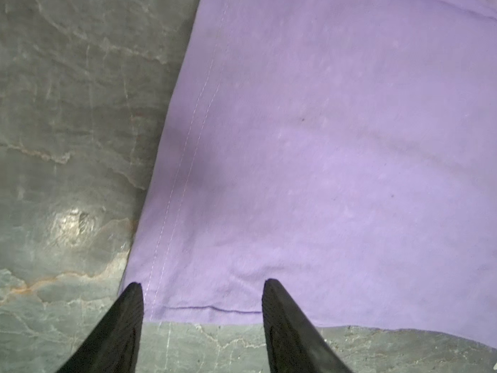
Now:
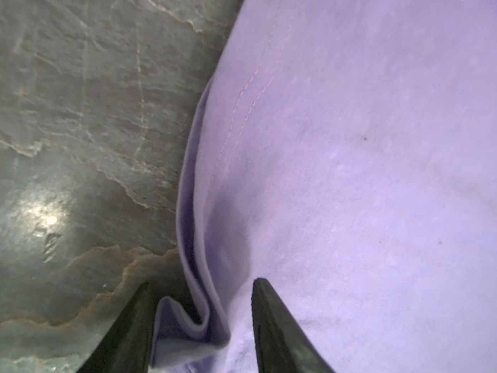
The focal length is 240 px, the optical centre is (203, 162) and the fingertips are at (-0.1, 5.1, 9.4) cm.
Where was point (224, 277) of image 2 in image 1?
[204, 235]
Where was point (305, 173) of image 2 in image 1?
[259, 152]
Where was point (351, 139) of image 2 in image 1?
[292, 121]
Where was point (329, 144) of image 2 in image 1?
[274, 127]
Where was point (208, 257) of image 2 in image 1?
[188, 222]
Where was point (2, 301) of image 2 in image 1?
[56, 261]
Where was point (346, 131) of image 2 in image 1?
[286, 116]
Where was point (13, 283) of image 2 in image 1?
[61, 248]
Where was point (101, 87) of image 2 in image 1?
[103, 111]
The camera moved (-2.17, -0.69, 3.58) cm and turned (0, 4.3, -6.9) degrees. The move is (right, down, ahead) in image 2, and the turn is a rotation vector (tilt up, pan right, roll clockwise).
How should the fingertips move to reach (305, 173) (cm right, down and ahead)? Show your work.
In image 1: (259, 152)
Lens distortion: small
With the camera's turn undone = (259, 152) rotated by (0, -4.3, 6.9) degrees = (241, 158)
Disparity in x = 241 - 305 = -64 px
Pixels from centre = 241 - 203 = 38 px
Depth = (focal length * move right - pixels from centre * move ahead) / disparity = (240 * (-2.17) - 38 * 3.58) / (-64) = (-520.8 - 136.04) / (-64) = -656.84 / (-64) = 10.3 cm
Right of the camera = (x - centre x) * depth / focal length = (305 - 203) * 10.3 / 240 = 4.4 cm
Down from the camera = (y - centre y) * depth / focal length = (173 - 162) * 10.3 / 240 = 0.5 cm
Offset = (right, down, depth) - fingertips = (4.4, 0.5, 10.3) - (-0.1, 5.1, 9.4) = (4.5, -4.6, 0.9) cm
Is that point where the fingertips would close? no
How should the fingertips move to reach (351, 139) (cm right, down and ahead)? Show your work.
In image 1: (292, 121)
Lens distortion: small
With the camera's turn undone = (292, 121) rotated by (0, -4.3, 6.9) degrees = (276, 132)
Disparity in x = 276 - 351 = -75 px
Pixels from centre = 276 - 203 = 73 px
Depth = (focal length * move right - pixels from centre * move ahead) / disparity = (240 * (-2.17) - 73 * 3.58) / (-75) = (-520.8 - 261.34) / (-75) = -782.14 / (-75) = 10.4 cm
Right of the camera = (x - centre x) * depth / focal length = (351 - 203) * 10.4 / 240 = 6.4 cm
Down from the camera = (y - centre y) * depth / focal length = (139 - 162) * 10.4 / 240 = -1.0 cm
Offset = (right, down, depth) - fingertips = (6.4, -1.0, 10.4) - (-0.1, 5.1, 9.4) = (6.5, -6.1, 1.0) cm
Is that point where the fingertips would close? no
